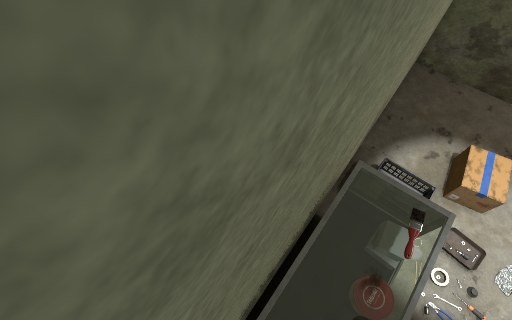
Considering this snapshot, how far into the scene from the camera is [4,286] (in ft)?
0.27

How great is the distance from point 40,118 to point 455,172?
260.7 cm

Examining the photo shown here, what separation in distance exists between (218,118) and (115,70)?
0.06m

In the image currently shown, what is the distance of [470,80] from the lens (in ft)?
8.61

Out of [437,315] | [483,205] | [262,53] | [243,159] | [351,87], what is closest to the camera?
[262,53]

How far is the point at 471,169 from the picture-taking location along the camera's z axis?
2.04 meters

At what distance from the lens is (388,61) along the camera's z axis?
2.108 feet

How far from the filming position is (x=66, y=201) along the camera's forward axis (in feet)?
0.28

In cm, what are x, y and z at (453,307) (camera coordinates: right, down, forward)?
(126.5, 94.5, 187.2)

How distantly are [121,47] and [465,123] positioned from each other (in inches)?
119.52

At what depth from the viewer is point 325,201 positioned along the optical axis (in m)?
2.21

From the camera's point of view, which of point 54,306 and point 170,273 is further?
point 170,273

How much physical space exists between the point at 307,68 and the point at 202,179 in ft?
0.35

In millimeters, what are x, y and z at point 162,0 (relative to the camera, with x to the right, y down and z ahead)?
(-24, -41, 75)

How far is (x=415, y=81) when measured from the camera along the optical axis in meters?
2.71

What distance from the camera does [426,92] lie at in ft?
8.68

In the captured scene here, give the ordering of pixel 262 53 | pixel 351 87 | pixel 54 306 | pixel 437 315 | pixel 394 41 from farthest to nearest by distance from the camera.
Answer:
pixel 437 315
pixel 394 41
pixel 351 87
pixel 262 53
pixel 54 306

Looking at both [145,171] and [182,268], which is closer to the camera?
[145,171]

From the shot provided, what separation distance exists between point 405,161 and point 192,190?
8.250 feet

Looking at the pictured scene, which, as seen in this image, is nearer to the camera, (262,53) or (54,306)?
(54,306)

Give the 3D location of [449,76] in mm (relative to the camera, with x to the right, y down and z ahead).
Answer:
(1797, -776, 2714)

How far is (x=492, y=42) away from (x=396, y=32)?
2.53 metres

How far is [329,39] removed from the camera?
208mm
